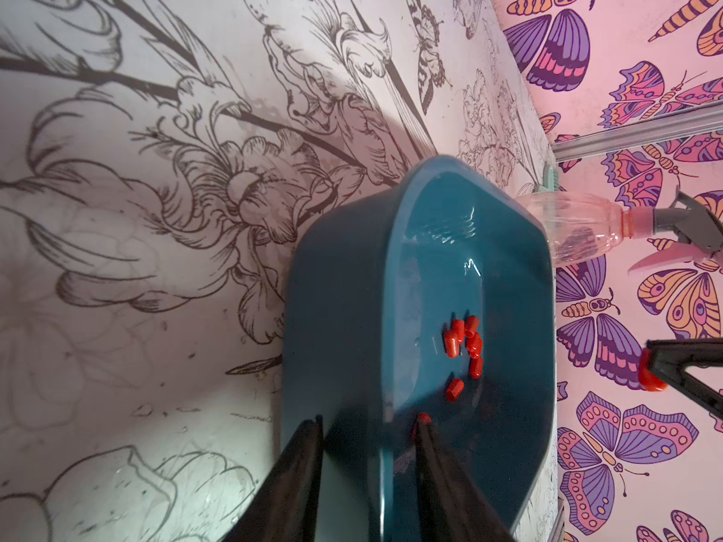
Q1. How far off is point 284,212 from whoever took this picture?
A1. 136 millimetres.

Q2. How far off is point 557,304 from whoever took this picture?
A2. 682 millimetres.

Q3. How far off is point 495,92 from whoever took this picture?
A3. 361 millimetres.

Q4. How far off is point 121,144 from whoever took this picture?
A4. 93 millimetres.

Q5. How far off is point 323,129 from whoever took this picture?
A5. 154 millimetres.

Q6. How far off is point 248,173 from whoever took this picture?
A6. 123 millimetres.

Q7. What depth would a depth sensor at the camera report for point 331,340?
A7. 100 millimetres.

